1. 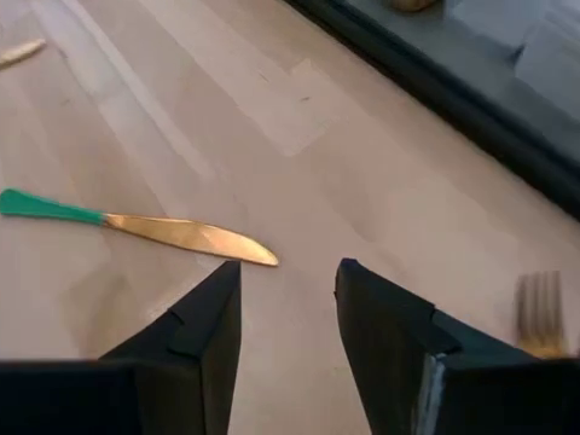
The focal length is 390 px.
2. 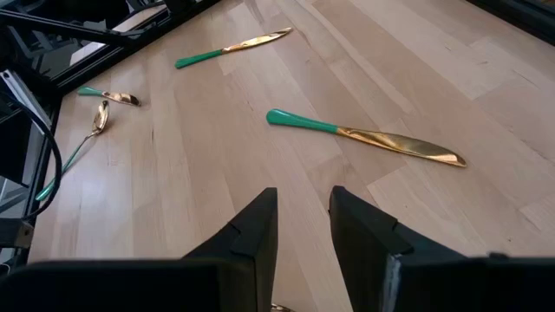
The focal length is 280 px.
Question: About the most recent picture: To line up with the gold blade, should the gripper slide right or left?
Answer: right

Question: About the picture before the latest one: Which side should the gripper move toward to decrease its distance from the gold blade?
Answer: left

